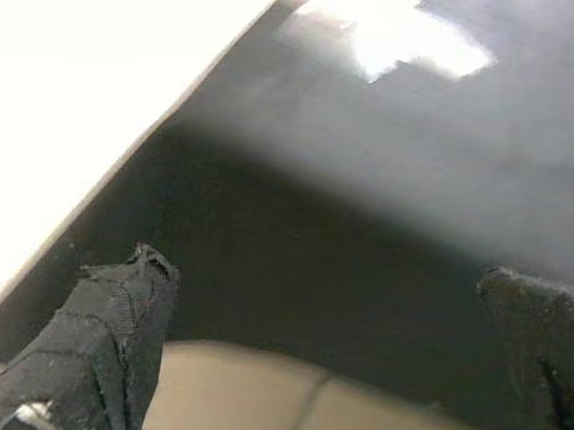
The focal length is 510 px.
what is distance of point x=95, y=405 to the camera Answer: approximately 67 millimeters
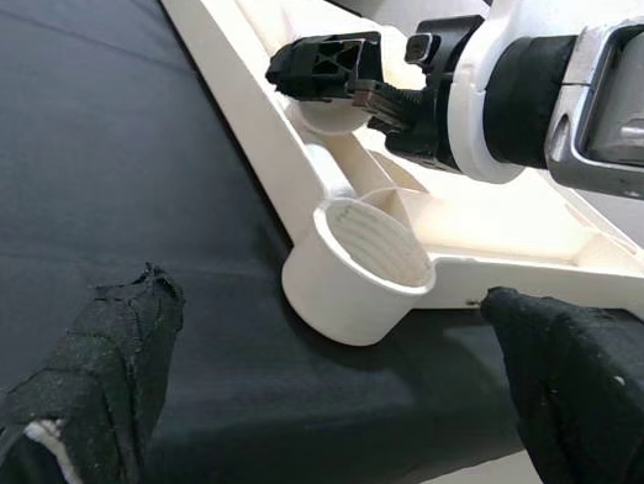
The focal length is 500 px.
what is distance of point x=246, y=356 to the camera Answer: approximately 193 millimeters
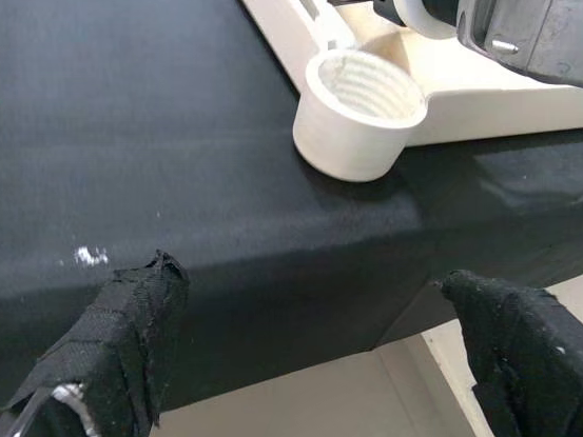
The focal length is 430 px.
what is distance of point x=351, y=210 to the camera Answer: approximately 253 millimeters
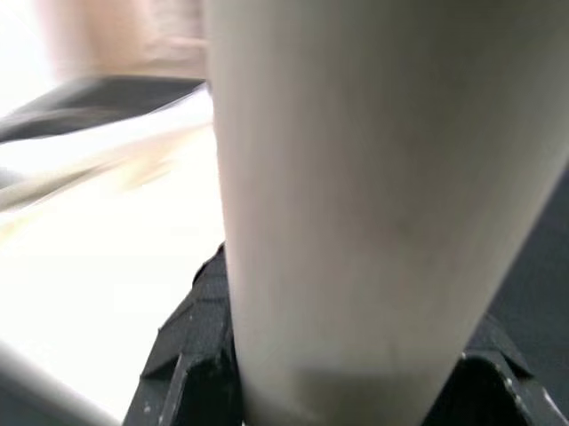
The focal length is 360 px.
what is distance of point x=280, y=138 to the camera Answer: approximately 46 millimeters
